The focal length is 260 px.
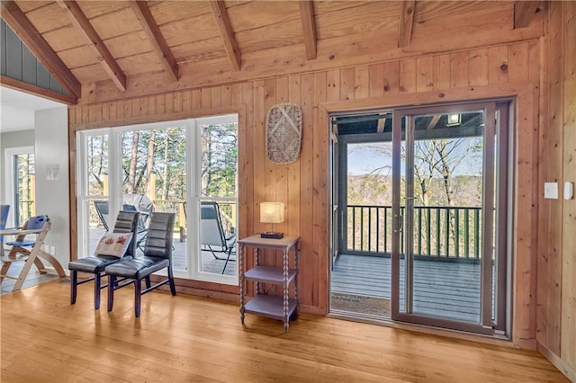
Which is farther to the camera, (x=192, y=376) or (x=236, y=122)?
(x=236, y=122)

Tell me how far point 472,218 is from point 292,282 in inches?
73.4

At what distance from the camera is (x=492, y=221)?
7.74 ft

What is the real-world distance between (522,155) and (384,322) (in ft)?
6.24

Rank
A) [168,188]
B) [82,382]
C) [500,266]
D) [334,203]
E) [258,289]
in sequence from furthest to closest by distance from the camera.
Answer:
[334,203] → [168,188] → [258,289] → [500,266] → [82,382]

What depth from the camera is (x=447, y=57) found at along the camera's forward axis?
7.77 feet

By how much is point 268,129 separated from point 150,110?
5.72 feet

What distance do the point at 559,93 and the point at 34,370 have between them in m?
4.37

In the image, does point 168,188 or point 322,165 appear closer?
point 322,165

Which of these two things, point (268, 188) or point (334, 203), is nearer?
point (268, 188)

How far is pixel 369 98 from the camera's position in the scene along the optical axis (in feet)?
8.43

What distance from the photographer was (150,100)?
3.48 meters

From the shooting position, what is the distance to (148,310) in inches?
112

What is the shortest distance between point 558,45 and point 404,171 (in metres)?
1.41

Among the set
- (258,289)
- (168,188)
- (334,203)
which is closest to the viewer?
(258,289)

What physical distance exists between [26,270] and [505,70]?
583 cm

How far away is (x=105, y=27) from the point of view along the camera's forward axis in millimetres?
3008

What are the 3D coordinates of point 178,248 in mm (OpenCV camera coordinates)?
(-1544, 807, 3732)

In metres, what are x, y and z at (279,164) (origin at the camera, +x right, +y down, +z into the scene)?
(-0.09, -0.30, 2.88)

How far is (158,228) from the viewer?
128 inches

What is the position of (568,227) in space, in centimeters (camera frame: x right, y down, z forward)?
(200, 26, 188)

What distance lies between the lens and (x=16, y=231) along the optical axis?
3434 mm

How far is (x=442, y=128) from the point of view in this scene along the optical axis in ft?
8.16
